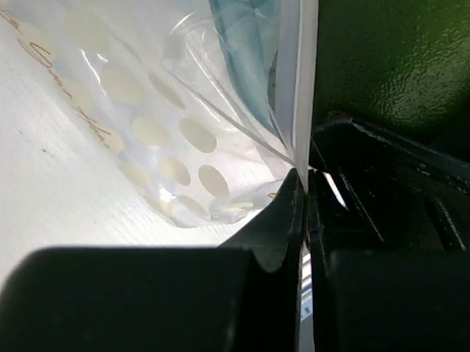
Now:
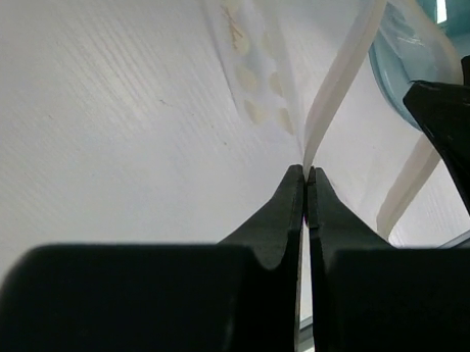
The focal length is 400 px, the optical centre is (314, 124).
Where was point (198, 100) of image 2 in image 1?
out of view
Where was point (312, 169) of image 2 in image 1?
on the gripper
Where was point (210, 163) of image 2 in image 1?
[26, 177]
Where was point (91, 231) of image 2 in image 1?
out of view
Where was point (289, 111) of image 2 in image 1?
[133, 107]
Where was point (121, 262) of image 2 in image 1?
on the gripper
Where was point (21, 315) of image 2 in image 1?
on the gripper
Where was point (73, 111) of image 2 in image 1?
out of view
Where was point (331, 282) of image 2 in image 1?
on the gripper
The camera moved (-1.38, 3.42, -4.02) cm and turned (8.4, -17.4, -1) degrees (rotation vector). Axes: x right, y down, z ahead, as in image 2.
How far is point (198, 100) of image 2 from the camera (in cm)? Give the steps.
Match in image 1: out of view, so can't triangulate
Depth by eye ≈ 27.0 cm
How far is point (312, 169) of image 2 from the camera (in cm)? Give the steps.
Match in image 1: it moves with the camera, so can't triangulate
Depth by eye ≈ 13.7 cm
